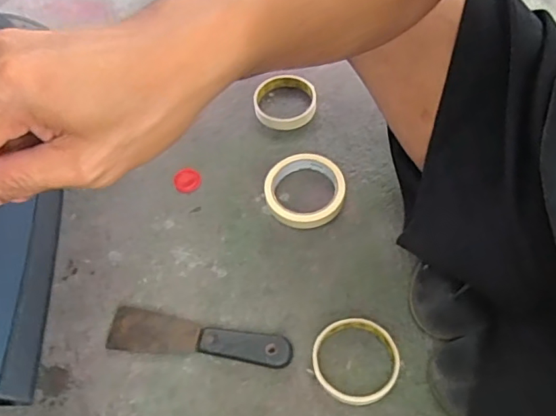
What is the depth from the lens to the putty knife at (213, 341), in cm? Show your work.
Opposite edges: (111, 326), (293, 349)
True size parallel to the image plane ≈ 19.5 cm
Size in pixels = √((293 − 111)² + (349 − 326)²) = 183 px
Focal length ≈ 510 px
Depth = focal length × true size ÷ size in pixels = 510 × 19.5 ÷ 183 = 54.3 cm
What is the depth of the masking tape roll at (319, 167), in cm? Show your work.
Opposite edges: (263, 191), (346, 191)
True size parallel to the image plane ≈ 10.2 cm
Size in pixels = 346 − 263 = 83 px
Depth = focal length × true size ÷ size in pixels = 510 × 10.2 ÷ 83 = 62.7 cm
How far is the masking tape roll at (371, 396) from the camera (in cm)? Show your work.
Opposite edges: (311, 361), (400, 361)
True size parallel to the image plane ≈ 9.0 cm
Size in pixels = 400 − 311 = 89 px
Depth = focal length × true size ÷ size in pixels = 510 × 9.0 ÷ 89 = 51.6 cm
